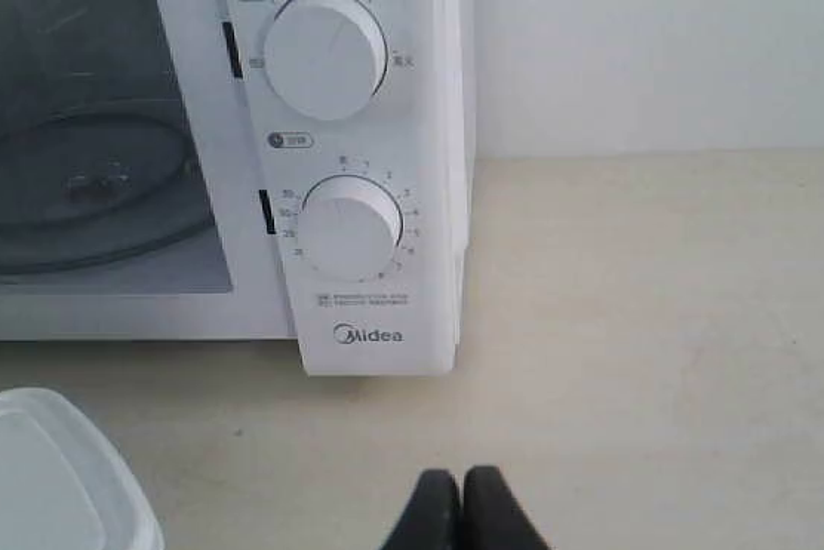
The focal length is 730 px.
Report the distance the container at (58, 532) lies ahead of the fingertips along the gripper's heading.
0.122 m
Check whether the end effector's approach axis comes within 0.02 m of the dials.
no
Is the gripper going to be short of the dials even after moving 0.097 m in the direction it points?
yes
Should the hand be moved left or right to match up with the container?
left
